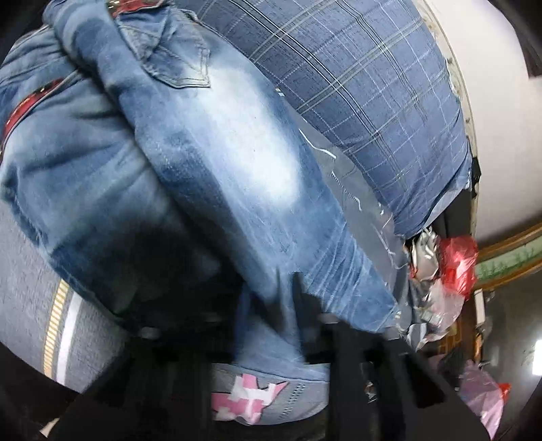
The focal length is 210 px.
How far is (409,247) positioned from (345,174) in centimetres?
49.4

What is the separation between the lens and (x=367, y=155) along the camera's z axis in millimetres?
478

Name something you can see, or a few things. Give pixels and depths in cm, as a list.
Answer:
- blue plaid pillow (372,101): 37.1 cm

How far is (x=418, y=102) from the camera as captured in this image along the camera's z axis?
35.3cm

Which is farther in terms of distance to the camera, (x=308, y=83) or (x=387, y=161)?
(x=387, y=161)

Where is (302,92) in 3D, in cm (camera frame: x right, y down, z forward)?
(7.3, -28.7, 37.4)

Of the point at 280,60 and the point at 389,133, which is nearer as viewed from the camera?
the point at 280,60

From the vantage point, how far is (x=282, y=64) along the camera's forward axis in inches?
12.83

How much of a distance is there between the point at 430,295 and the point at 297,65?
0.801 m

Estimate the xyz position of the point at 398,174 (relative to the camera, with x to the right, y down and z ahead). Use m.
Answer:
(0.382, -0.152, 0.509)

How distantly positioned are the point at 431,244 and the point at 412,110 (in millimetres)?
534

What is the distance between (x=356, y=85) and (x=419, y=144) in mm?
260

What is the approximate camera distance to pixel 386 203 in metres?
0.591

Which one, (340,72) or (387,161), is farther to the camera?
(387,161)

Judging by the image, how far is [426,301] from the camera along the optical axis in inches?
20.81

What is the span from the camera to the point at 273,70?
33.8 centimetres

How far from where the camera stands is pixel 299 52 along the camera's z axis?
304 mm

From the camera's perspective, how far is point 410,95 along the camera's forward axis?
344 millimetres
